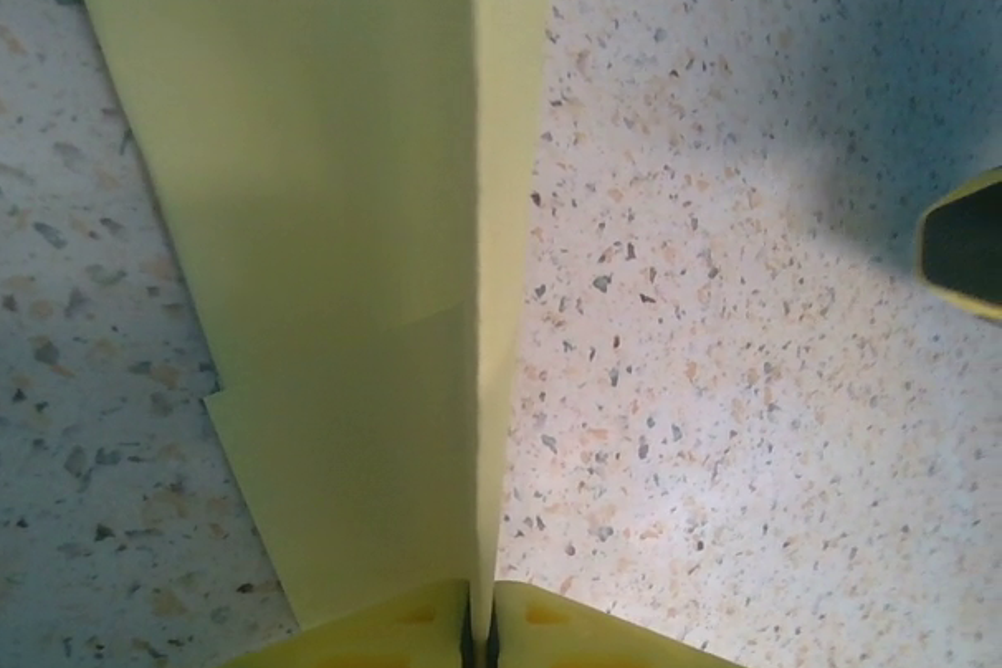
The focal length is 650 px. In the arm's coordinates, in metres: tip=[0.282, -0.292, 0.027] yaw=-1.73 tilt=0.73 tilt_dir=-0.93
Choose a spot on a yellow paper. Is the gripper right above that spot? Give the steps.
Yellow paper: pixel (334, 128)
Where the gripper would land: (446, 591)
Error right in the image ~ -0.019 m
Error up in the image ~ 0.070 m
Image right, in the arm's axes = (cos(yaw), sin(yaw)) = (cos(-1.73), sin(-1.73)) = (-0.159, -0.987)
Image up, in the arm's axes = (-sin(yaw), cos(yaw)) = (0.987, -0.159)
Move = error right * image right + error up * image up = -0.019 * (-0.159, -0.987) + 0.070 * (0.987, -0.159) = (0.072, 0.008) m
Goal = tip + move = (0.282, -0.292) + (0.072, 0.008) = (0.354, -0.284) m
Length of the move = sqrt(0.072**2 + 0.008**2) = 0.072 m
Lined up (within 0.02 m)? 0.072 >= 0.02, so no
